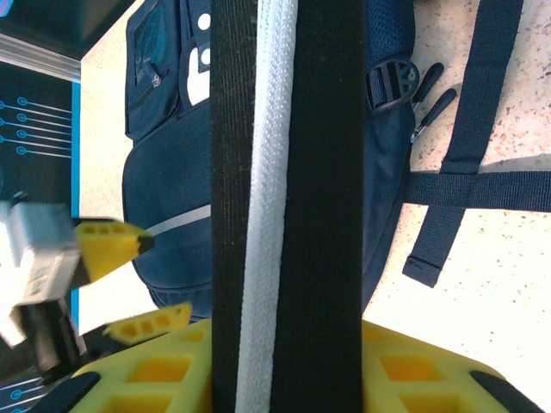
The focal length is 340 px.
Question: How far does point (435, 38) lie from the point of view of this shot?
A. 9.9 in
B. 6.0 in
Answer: A.

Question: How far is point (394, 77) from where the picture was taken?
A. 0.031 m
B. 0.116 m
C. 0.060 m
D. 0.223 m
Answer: D.

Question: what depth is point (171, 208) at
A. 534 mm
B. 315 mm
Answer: B.

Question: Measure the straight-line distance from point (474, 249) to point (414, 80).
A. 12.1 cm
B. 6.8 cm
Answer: A.

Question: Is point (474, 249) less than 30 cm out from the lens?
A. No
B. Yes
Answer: B.

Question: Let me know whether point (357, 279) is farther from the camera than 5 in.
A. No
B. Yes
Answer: A.

